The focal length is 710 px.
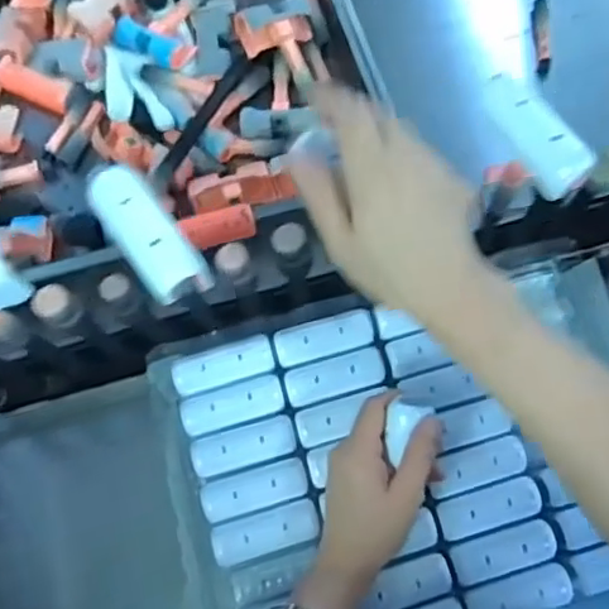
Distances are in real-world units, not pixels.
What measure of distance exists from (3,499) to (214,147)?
0.36 metres

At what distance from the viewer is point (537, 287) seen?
1.865 ft

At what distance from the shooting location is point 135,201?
385 mm

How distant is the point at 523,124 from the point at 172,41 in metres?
0.41

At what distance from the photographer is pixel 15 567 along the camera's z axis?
2.073 feet

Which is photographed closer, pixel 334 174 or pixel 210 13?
pixel 334 174

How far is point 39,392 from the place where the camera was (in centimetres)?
61.6

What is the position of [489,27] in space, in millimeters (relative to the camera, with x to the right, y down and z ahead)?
(325, -482, 1222)

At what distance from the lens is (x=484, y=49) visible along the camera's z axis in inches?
49.04

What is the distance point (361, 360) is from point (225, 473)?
13.1cm

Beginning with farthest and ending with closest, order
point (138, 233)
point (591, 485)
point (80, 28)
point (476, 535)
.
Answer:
point (80, 28), point (476, 535), point (138, 233), point (591, 485)

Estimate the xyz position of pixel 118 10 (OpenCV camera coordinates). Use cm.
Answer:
(-17.4, -27.8, 70.4)

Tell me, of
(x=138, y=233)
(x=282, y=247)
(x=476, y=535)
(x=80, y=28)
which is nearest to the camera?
(x=138, y=233)

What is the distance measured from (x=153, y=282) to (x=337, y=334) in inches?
7.80

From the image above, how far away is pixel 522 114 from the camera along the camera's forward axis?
391 millimetres

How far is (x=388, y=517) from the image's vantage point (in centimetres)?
44.7

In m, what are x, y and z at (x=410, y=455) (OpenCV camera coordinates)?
(0.070, 0.098, 0.454)

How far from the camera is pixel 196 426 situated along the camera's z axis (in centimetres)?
52.9

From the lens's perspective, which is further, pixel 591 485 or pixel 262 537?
pixel 262 537

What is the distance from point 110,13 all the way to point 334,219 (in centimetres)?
44.8

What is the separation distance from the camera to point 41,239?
66.0 cm

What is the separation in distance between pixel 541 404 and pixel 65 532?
1.593 ft
